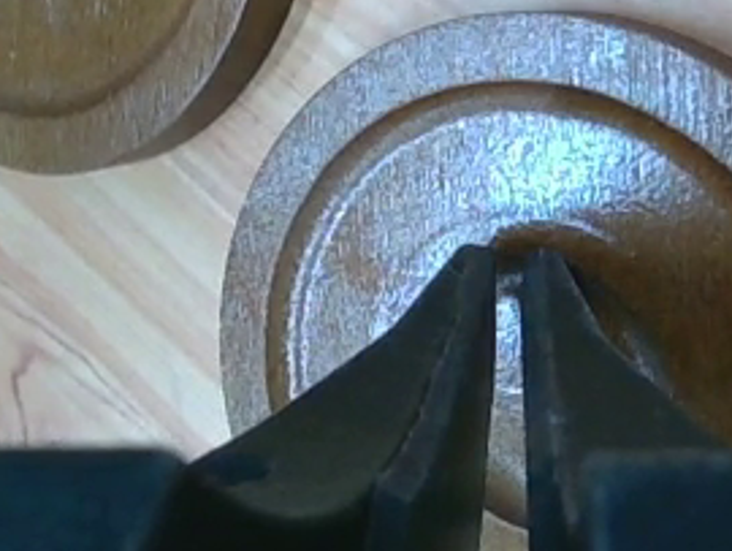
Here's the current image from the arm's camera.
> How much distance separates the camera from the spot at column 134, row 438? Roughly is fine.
~215 millimeters.
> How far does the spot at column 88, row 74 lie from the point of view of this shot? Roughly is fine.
~186 millimeters.
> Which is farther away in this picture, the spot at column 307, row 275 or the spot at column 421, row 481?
The spot at column 307, row 275.
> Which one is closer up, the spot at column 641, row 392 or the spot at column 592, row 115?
The spot at column 641, row 392.
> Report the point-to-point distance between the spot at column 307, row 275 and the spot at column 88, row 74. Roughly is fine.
~53 millimeters.
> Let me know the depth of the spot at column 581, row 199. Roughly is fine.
~141 millimeters.
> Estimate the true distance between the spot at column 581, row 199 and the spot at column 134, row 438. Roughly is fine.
~110 millimeters.
